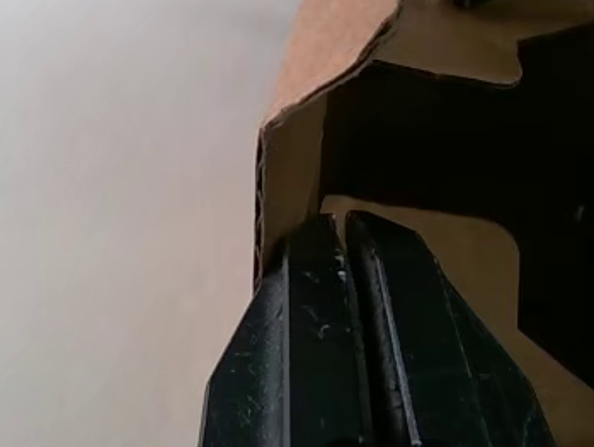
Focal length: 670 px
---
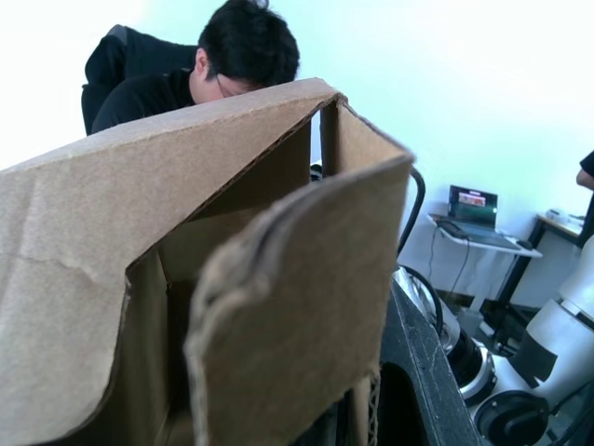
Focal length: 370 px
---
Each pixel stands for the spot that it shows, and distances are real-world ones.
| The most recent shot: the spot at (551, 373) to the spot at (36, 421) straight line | 0.400 m |
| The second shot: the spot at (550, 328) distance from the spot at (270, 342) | 0.353 m |
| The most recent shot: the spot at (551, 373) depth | 0.332 m |
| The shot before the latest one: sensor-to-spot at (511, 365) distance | 0.066 m |
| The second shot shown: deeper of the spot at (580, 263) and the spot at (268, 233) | The spot at (580, 263) |
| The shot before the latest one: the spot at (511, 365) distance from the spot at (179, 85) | 0.158 m |
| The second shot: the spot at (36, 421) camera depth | 0.068 m |
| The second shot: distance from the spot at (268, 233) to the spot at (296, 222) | 0.006 m |
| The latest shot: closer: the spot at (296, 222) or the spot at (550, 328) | The spot at (296, 222) |
